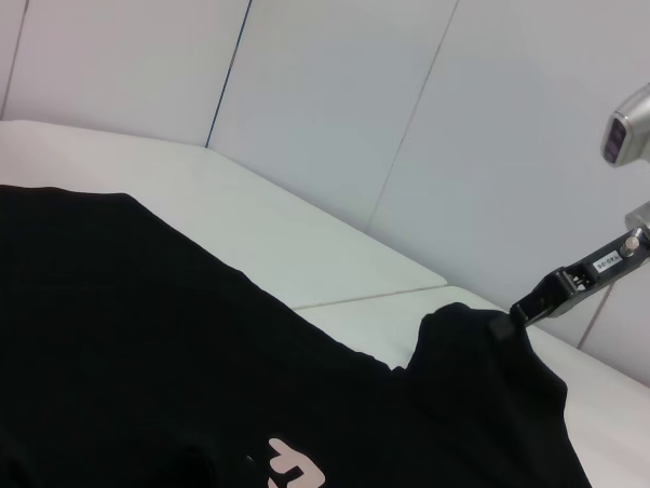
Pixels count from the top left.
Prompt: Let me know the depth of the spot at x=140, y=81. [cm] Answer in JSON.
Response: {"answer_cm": 112.2}

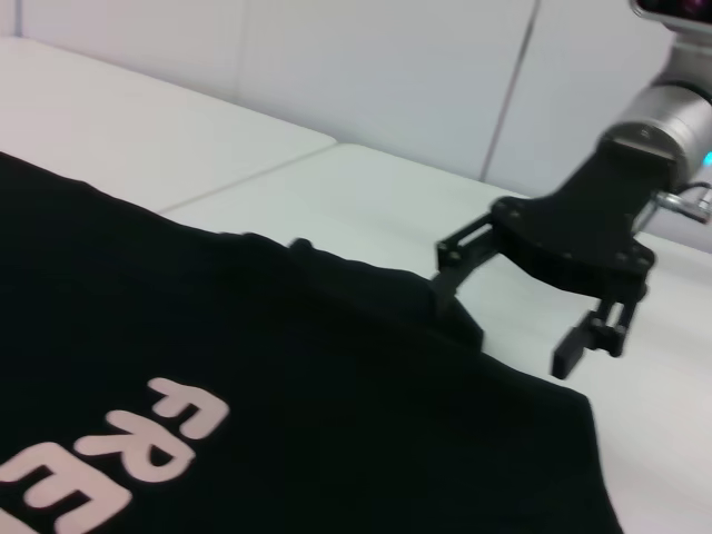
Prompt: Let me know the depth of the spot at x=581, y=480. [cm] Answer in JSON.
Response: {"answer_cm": 37.8}

